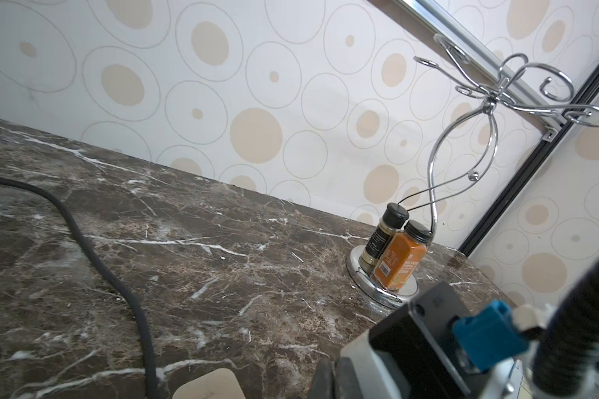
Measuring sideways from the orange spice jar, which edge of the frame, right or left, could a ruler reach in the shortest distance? right
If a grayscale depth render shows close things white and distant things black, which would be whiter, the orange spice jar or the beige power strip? the beige power strip
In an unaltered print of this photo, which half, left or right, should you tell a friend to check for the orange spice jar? right
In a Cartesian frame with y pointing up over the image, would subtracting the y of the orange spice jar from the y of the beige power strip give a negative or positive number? negative
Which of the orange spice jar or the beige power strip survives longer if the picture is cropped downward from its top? the beige power strip
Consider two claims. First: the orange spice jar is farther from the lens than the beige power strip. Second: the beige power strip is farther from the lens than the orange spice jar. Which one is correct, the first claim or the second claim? the first claim
